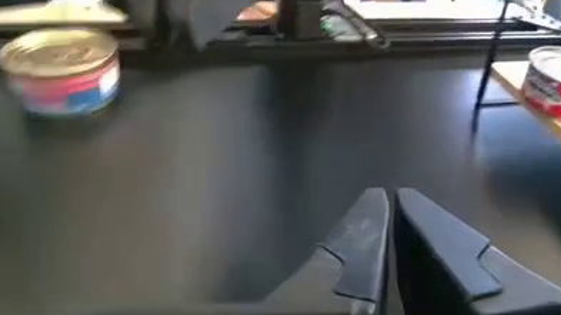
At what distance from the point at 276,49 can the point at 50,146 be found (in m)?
0.24

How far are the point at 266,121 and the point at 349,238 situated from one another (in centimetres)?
34.5

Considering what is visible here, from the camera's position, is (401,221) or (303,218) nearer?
(401,221)

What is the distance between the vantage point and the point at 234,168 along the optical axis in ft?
1.19

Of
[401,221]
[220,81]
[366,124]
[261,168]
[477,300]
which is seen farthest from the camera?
[220,81]

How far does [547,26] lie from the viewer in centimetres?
59.9

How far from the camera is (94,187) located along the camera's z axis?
1.134 feet

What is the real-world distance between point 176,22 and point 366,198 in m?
0.07

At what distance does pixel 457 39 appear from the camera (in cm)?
56.0

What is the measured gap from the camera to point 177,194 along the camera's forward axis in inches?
13.36

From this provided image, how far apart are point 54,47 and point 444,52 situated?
1.386ft

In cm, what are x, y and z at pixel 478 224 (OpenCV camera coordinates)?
(14.2, 4.8, 31.7)

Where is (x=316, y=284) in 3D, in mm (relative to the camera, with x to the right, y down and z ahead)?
(5, 17, 64)

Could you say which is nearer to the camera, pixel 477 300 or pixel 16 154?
pixel 477 300

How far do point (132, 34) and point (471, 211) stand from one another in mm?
395

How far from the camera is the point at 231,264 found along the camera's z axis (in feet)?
0.95

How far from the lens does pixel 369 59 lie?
53.4cm

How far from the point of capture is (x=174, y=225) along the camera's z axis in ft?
1.03

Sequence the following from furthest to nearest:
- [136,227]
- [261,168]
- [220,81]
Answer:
[220,81], [261,168], [136,227]

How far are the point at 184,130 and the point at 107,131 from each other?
0.06 meters

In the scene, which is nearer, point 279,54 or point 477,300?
point 477,300

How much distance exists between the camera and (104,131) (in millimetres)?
401

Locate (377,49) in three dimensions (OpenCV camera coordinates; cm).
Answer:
(11.8, -13.2, 54.6)
